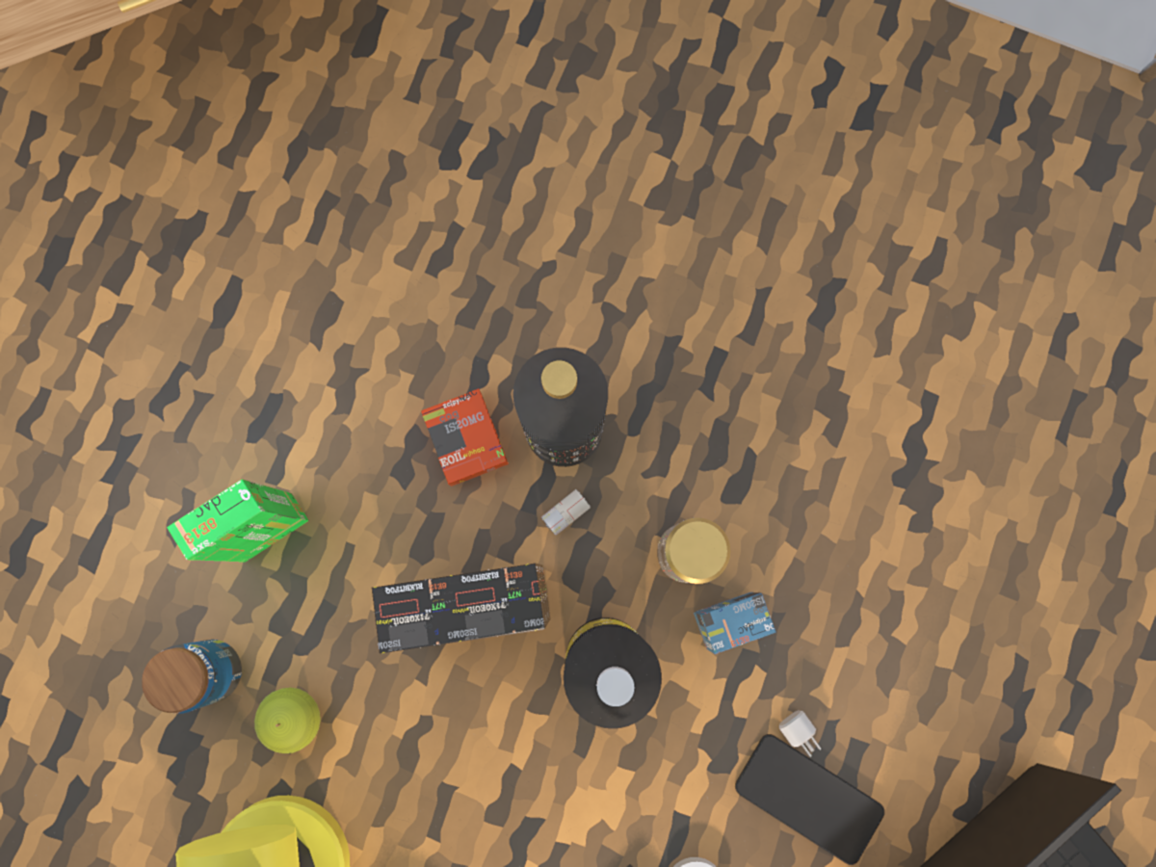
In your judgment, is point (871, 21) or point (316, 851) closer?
point (316, 851)

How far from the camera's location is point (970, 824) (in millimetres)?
1129

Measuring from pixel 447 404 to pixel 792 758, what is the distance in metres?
0.54

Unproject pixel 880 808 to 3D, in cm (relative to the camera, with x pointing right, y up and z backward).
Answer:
(32.7, -40.5, -113.5)

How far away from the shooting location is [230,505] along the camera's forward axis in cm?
100.8

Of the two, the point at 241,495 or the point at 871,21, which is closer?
the point at 241,495

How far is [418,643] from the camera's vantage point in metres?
0.96

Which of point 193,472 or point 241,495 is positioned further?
point 193,472

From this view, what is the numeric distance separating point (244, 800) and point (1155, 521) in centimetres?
105.9

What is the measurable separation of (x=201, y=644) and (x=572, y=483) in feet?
1.41

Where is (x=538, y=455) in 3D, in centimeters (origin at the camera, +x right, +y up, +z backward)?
(-4.4, -2.4, -116.9)

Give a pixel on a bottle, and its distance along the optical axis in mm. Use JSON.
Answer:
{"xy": [562, 405], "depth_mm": 918}

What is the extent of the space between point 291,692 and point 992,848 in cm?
72.8

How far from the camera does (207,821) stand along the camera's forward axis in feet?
3.74

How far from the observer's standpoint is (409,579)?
1176mm

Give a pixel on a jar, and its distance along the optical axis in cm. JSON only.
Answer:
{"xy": [191, 675], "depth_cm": 104.9}

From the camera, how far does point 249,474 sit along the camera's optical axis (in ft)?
3.91

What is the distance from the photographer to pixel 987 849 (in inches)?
40.76

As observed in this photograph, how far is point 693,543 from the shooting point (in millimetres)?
1060
